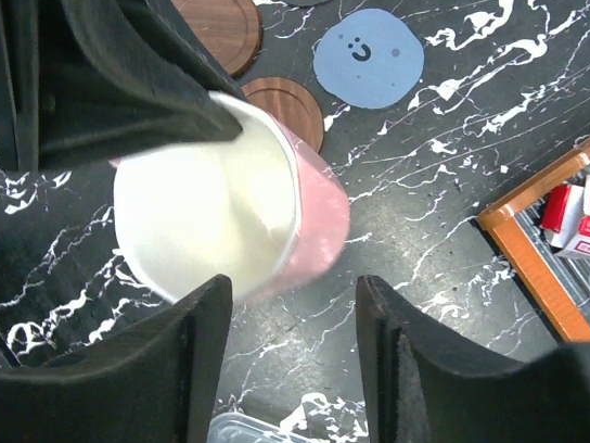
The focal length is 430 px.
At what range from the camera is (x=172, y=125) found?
158 mm

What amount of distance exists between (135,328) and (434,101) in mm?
319

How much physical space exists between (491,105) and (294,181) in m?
0.26

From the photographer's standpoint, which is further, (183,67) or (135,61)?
(183,67)

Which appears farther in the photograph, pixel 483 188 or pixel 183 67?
pixel 483 188

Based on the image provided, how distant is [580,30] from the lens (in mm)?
333

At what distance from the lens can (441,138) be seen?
0.35m

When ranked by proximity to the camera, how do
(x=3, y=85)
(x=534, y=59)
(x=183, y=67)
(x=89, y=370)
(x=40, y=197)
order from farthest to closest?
(x=40, y=197) → (x=534, y=59) → (x=183, y=67) → (x=3, y=85) → (x=89, y=370)

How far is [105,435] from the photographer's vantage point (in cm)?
5.8

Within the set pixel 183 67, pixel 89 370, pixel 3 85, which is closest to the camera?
pixel 89 370

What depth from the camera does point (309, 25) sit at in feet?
1.20

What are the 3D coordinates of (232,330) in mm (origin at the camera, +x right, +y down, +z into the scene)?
(-53, 93, 366)

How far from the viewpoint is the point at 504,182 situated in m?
0.34

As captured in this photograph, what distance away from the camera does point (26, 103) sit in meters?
0.11

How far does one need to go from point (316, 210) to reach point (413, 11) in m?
0.27

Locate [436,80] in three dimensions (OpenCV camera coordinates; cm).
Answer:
(11.7, -11.5, 34.8)

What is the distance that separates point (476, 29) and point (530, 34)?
1.70 inches

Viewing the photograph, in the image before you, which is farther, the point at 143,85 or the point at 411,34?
the point at 411,34

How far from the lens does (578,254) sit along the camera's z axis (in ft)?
1.01

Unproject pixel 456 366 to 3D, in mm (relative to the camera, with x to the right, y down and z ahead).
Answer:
(26, 23, 67)

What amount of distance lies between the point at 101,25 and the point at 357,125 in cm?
27.6

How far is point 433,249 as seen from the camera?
0.34 metres

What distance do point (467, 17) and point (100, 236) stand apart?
1.196 feet
